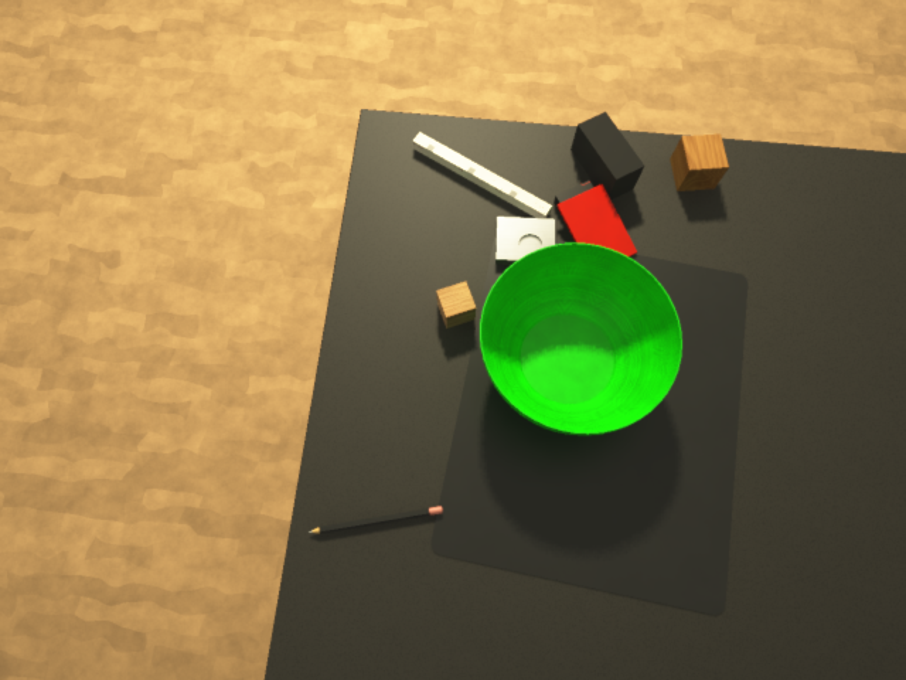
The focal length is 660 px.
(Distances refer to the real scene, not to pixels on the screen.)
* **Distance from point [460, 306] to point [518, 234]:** 134mm
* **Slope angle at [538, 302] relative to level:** 45 degrees
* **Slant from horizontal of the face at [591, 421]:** 53 degrees
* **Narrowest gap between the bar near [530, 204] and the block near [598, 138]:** 75mm
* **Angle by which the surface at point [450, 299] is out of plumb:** 89 degrees
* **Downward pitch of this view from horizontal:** 71 degrees
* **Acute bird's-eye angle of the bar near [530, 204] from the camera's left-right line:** 33 degrees
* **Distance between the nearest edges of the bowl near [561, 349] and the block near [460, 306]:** 29mm
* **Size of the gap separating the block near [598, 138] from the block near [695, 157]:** 57mm
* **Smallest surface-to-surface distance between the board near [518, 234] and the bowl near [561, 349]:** 44mm
